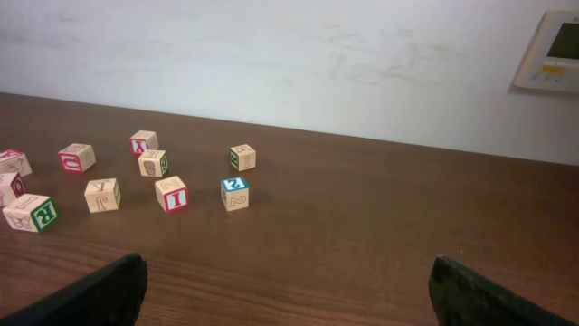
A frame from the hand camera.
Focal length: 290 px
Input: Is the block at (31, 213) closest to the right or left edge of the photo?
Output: left
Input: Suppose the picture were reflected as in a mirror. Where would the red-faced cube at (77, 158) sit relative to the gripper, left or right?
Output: right
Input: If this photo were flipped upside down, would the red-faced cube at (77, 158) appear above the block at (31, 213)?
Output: no
